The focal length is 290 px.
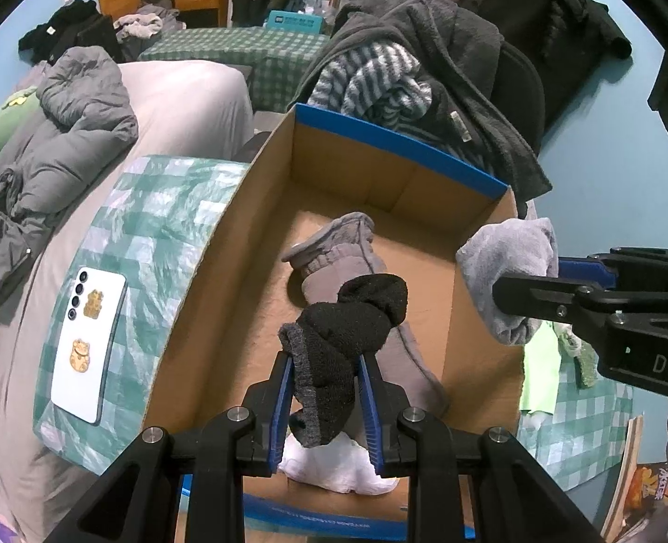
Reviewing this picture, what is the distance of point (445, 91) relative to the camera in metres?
0.38

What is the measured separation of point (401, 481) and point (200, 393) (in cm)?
20.1

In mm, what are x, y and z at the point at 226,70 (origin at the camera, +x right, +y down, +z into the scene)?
(-399, -775, 846)

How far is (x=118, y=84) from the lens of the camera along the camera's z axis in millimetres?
651

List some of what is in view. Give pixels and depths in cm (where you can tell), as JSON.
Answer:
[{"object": "open cardboard box", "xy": [250, 231], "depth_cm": 23.8}, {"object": "white phone", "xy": [89, 345], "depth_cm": 20.3}, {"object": "rolled black sock", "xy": [343, 339], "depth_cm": 11.4}, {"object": "grey puffer jacket", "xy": [68, 125]}]

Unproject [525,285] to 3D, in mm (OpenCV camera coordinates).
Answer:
(83, 5, 104)

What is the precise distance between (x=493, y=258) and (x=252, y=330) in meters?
0.21

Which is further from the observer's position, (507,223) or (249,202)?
(249,202)

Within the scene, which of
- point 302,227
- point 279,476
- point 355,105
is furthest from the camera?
point 355,105

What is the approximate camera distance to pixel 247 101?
0.98m

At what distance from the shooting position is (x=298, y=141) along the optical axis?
0.27 metres

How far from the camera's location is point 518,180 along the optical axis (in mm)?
445

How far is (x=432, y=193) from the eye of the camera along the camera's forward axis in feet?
0.92

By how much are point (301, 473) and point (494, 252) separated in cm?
19.8

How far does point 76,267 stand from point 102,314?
0.252 ft

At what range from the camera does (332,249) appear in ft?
0.77

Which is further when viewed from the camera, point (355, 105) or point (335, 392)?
point (355, 105)

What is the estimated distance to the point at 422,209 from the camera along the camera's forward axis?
308 mm
